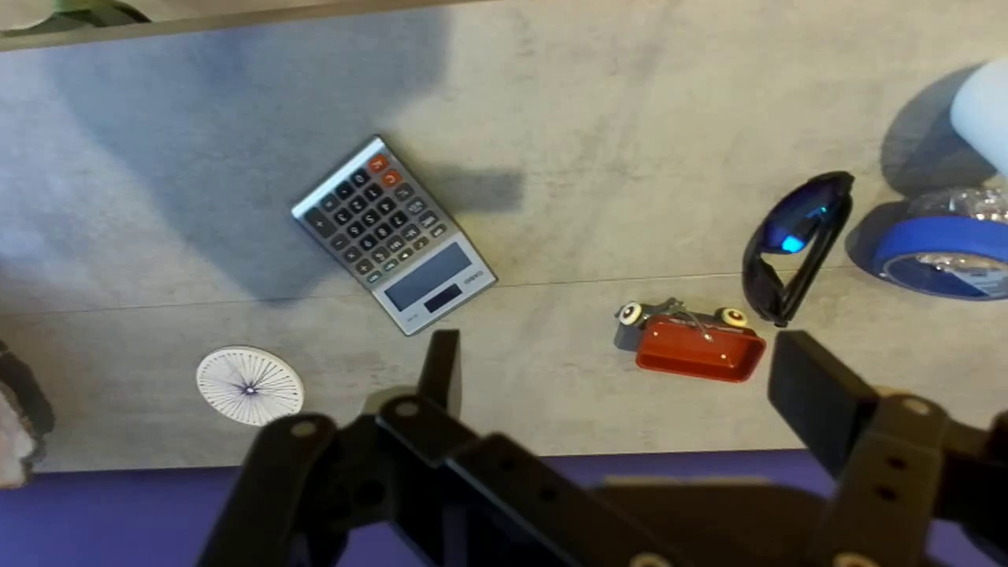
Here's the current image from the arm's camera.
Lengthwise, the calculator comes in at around 5.6 inches.
